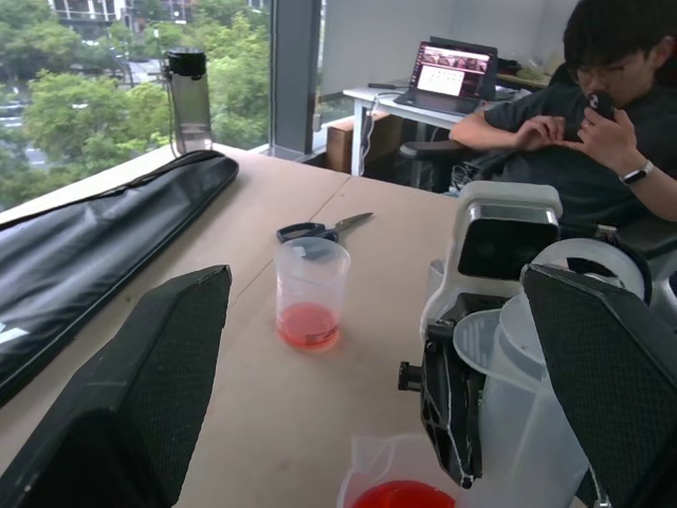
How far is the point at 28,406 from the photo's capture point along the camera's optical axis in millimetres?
318

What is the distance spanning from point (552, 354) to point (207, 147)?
793mm

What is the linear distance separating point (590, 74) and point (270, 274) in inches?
34.78

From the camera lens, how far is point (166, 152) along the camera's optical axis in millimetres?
766

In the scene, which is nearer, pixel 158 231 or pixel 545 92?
pixel 158 231

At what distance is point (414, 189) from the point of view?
77.5 cm

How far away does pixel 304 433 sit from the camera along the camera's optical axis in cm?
33.2

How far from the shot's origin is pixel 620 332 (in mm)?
69

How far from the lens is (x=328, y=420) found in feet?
1.134

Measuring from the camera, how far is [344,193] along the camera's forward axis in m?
0.727

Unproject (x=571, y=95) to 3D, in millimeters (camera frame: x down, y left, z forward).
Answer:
(-430, -593, 1064)

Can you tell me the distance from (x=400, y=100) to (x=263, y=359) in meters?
1.257

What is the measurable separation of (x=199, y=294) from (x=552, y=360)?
75mm

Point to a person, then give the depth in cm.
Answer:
[591, 128], 82.3 cm

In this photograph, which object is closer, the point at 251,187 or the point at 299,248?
the point at 299,248

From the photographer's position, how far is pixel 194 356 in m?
0.078

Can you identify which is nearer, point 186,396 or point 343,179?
point 186,396

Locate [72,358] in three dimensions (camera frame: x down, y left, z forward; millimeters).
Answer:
(83, 234, 365)
